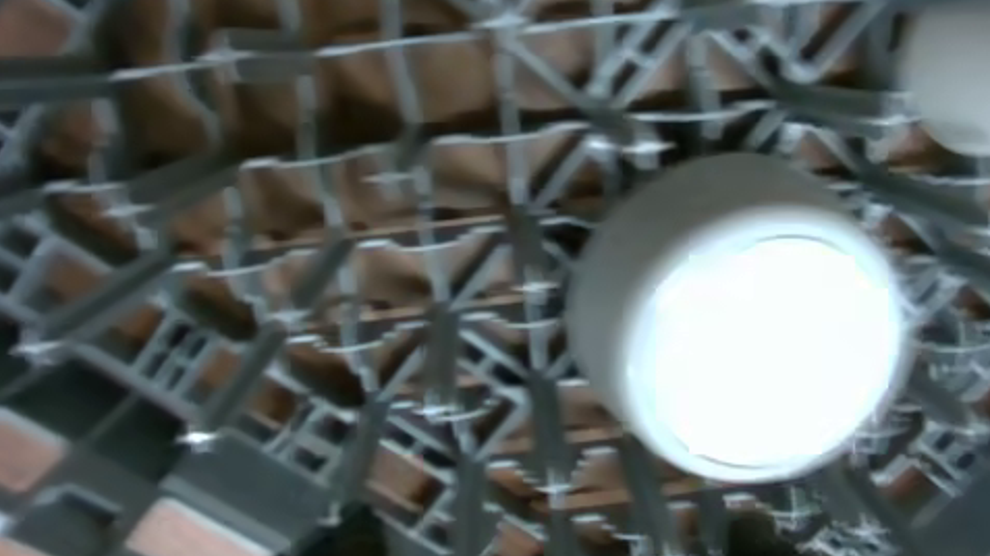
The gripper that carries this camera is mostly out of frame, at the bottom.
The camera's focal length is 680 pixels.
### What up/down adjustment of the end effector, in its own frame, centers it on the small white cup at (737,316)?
24mm down

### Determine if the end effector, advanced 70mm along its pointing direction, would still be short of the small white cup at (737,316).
yes

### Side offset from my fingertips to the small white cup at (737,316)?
56mm to the right

